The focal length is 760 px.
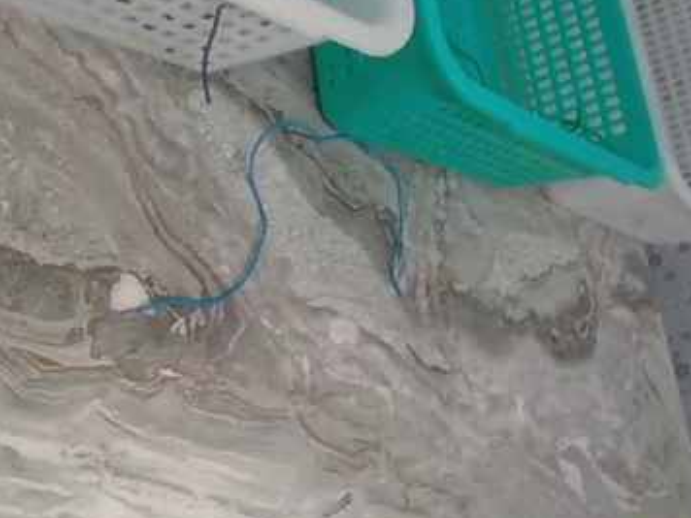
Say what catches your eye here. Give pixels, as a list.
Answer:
- blue cable (263, 226)

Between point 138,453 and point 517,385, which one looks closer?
point 138,453

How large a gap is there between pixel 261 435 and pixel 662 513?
1.393 ft

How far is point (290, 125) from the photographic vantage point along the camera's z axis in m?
0.433

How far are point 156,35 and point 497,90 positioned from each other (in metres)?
0.343

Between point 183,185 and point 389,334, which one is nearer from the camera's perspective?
point 183,185

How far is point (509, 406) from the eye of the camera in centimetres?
51.3

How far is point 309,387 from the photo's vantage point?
1.257 ft

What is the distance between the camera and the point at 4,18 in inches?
12.38

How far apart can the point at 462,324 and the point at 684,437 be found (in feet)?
1.075

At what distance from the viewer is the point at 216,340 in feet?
1.139

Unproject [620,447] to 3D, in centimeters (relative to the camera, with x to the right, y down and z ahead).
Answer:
(21.1, 14.7, 61.1)

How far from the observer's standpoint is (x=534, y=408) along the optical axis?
0.535 metres

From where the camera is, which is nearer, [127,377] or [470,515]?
[127,377]

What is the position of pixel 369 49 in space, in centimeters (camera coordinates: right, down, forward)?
(0.9, -8.6, 32.2)

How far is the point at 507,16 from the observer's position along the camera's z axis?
0.622 m

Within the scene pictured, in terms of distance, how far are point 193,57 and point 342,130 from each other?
0.121 metres

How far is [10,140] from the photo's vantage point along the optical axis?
0.299m
